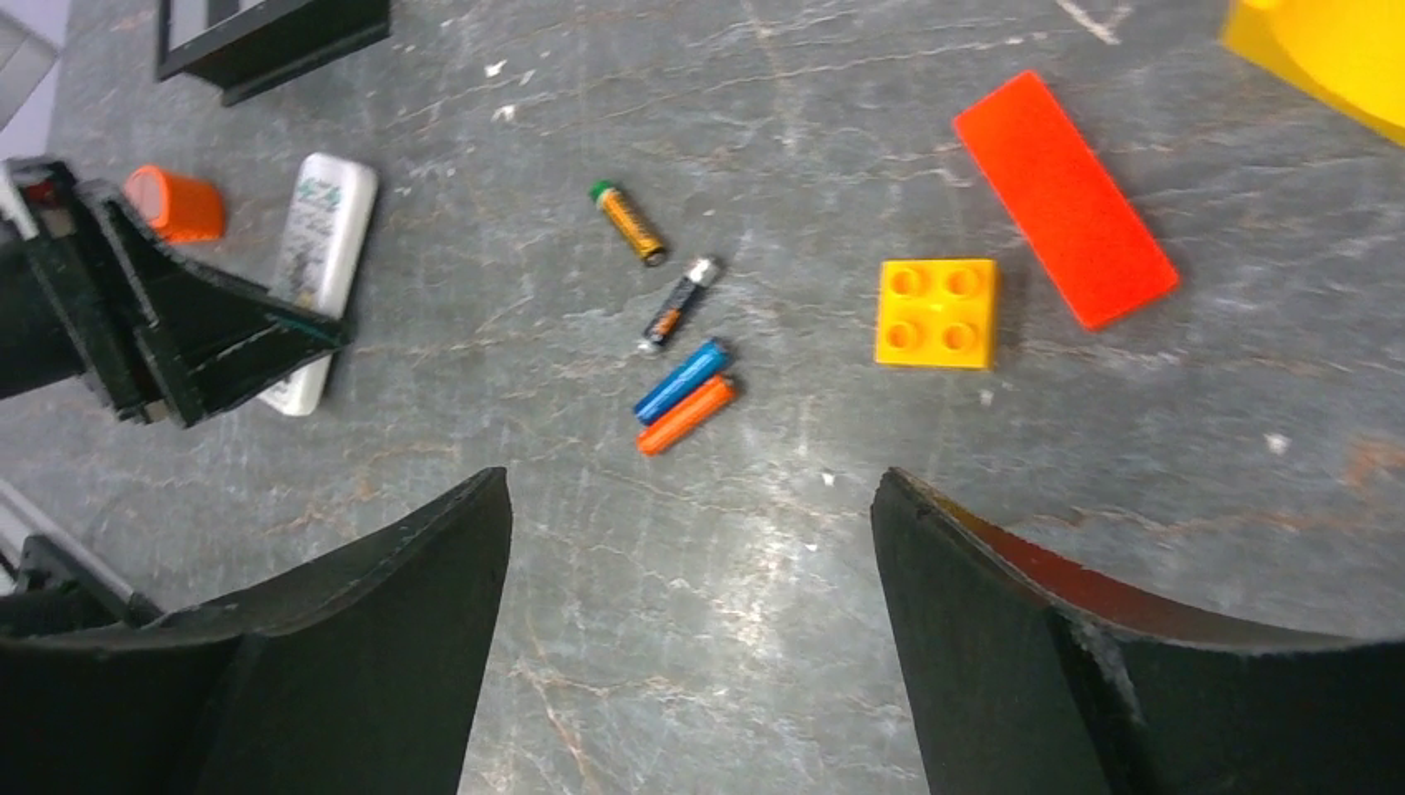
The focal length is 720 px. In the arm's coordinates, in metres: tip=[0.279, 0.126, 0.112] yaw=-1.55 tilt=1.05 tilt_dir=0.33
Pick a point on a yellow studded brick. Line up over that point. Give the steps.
Yellow studded brick: pixel (938, 312)
Spot straight below the gripper: (844, 471)
Error right in the picture ≈ 0.036 m
Error up in the picture ≈ 0.047 m
Picture right, in the arm's axes = (cos(yaw), sin(yaw)) = (cos(-1.55), sin(-1.55)) = (0.021, -1.000)
Picture up, in the arm's axes = (-sin(yaw), cos(yaw)) = (1.000, 0.021)
Move = error right × picture right + error up × picture up = 0.036 × (0.021, -1.000) + 0.047 × (1.000, 0.021) = (0.048, -0.035) m
Goal = tip + move = (0.279, 0.126) + (0.048, -0.035) = (0.327, 0.091) m
Distance to move = √(0.048² + (-0.035)²) = 0.059 m
Lined up already (within 0.02 m)? 0.059 ≥ 0.02, so no
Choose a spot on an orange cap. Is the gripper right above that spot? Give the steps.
Orange cap: pixel (174, 202)
Spot straight below the gripper: (844, 471)
Error right in the picture ≈ -0.392 m
Error up in the picture ≈ 0.156 m
Picture right, in the arm's axes = (cos(yaw), sin(yaw)) = (cos(-1.55), sin(-1.55)) = (0.021, -1.000)
Picture up, in the arm's axes = (-sin(yaw), cos(yaw)) = (1.000, 0.021)
Move = error right × picture right + error up × picture up = -0.392 × (0.021, -1.000) + 0.156 × (1.000, 0.021) = (0.148, 0.395) m
Goal = tip + move = (0.279, 0.126) + (0.148, 0.395) = (0.427, 0.521) m
Distance to move = √(0.148² + 0.395²) = 0.422 m
Lined up (within 0.02 m)? 0.422 ≥ 0.02, so no
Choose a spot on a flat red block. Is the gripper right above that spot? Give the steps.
Flat red block: pixel (1064, 196)
Spot straight below the gripper: (844, 471)
Error right in the picture ≈ 0.071 m
Error up in the picture ≈ 0.079 m
Picture right, in the arm's axes = (cos(yaw), sin(yaw)) = (cos(-1.55), sin(-1.55)) = (0.021, -1.000)
Picture up, in the arm's axes = (-sin(yaw), cos(yaw)) = (1.000, 0.021)
Move = error right × picture right + error up × picture up = 0.071 × (0.021, -1.000) + 0.079 × (1.000, 0.021) = (0.080, -0.069) m
Goal = tip + move = (0.279, 0.126) + (0.080, -0.069) = (0.359, 0.057) m
Distance to move = √(0.080² + (-0.069)²) = 0.106 m
Lined up (within 0.02 m)? 0.106 ≥ 0.02, so no
